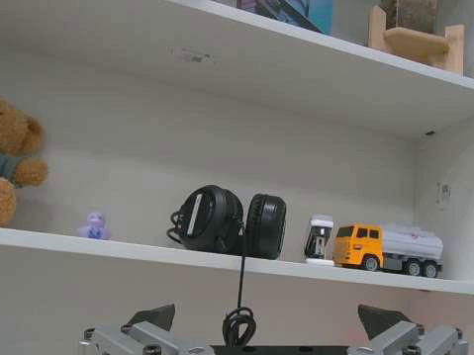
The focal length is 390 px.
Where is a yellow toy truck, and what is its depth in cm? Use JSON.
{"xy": [410, 250], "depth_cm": 69.9}
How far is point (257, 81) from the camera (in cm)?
69.8
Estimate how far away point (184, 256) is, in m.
0.478
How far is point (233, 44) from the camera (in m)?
0.592
